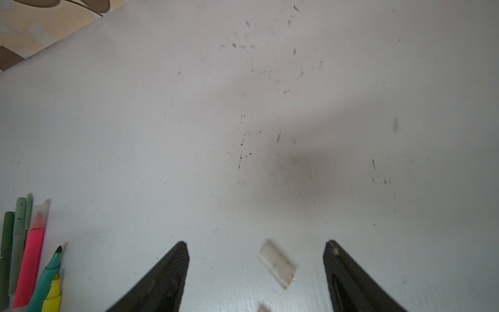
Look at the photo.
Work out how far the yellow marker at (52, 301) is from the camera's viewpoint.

0.227 m

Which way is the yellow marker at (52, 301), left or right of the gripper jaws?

left

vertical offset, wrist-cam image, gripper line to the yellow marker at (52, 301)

0.177 m down

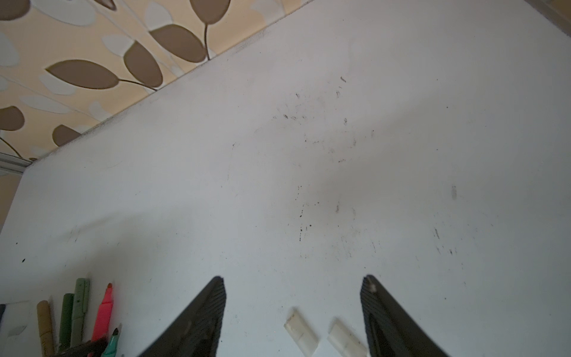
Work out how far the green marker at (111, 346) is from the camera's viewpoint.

0.273 m

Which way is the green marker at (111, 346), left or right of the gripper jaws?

left

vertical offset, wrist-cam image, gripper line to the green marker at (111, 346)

0.232 m down

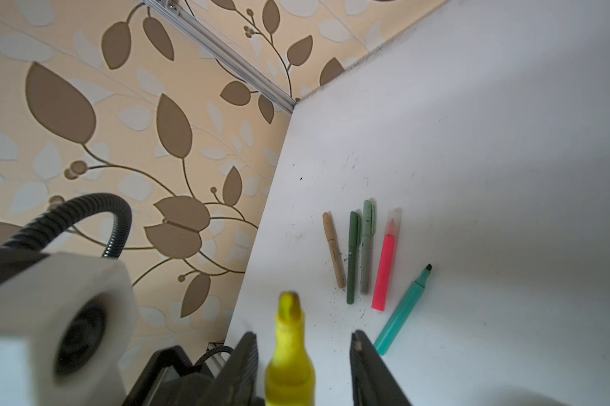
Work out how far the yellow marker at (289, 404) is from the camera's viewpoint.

0.085 m

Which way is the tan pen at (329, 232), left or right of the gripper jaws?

right

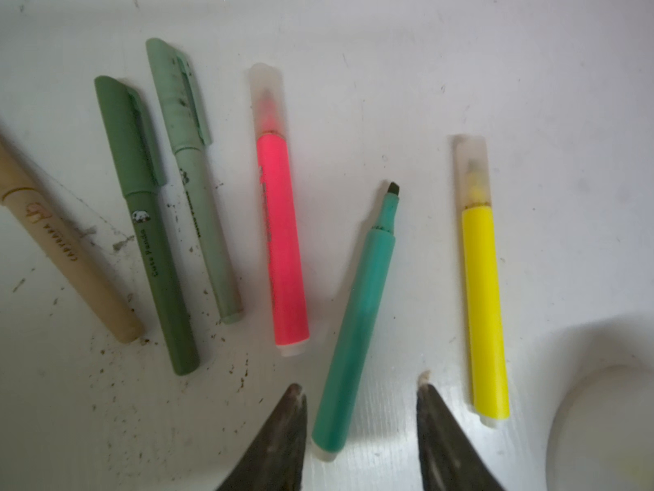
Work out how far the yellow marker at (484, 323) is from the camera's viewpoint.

0.134 m

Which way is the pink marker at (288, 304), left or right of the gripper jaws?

left

